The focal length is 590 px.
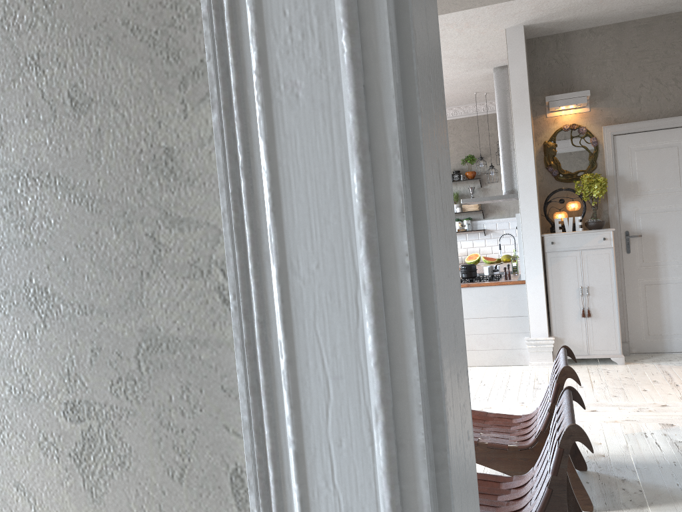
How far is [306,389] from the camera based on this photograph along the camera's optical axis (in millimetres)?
598

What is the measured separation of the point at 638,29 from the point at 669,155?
4.16ft

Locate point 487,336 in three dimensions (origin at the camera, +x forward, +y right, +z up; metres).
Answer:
(5.97, 1.23, -0.81)

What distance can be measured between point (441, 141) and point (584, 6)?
5.39m

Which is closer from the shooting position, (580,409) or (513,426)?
(513,426)

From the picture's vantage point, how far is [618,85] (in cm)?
585

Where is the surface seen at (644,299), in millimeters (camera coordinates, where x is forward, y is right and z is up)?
(5878, 2769, -435)

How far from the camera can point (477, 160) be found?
9.23 m

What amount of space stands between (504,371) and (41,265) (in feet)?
17.9

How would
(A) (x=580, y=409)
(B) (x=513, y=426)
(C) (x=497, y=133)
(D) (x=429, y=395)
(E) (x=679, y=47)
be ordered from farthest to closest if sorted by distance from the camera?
(C) (x=497, y=133) → (E) (x=679, y=47) → (A) (x=580, y=409) → (B) (x=513, y=426) → (D) (x=429, y=395)

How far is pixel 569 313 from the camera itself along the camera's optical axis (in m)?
5.72

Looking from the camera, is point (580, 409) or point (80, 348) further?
point (580, 409)

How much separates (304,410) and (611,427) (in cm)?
390

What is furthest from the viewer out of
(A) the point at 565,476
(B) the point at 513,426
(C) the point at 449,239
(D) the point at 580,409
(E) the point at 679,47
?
(E) the point at 679,47

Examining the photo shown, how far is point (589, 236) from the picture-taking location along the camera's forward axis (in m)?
5.62

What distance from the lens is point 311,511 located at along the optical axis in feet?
1.98

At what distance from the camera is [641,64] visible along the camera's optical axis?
578 cm

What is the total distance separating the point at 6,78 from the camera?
717 millimetres

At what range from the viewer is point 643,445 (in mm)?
3621

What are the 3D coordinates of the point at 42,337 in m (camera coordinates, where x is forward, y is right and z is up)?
(0.72, -0.40, -0.10)

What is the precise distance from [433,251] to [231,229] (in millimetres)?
208

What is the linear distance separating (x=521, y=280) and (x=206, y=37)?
5.52 m

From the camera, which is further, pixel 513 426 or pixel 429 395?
pixel 513 426
